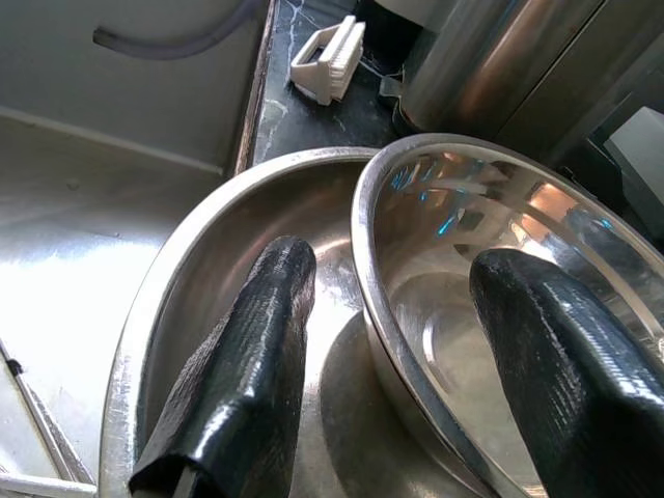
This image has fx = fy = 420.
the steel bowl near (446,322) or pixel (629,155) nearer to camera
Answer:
the steel bowl near (446,322)
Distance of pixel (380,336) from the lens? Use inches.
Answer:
3.5 inches
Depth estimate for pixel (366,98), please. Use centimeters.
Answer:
26.7 centimeters
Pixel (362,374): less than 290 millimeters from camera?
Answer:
yes
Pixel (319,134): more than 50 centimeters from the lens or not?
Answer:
no
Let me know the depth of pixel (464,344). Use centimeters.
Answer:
15.1 centimeters
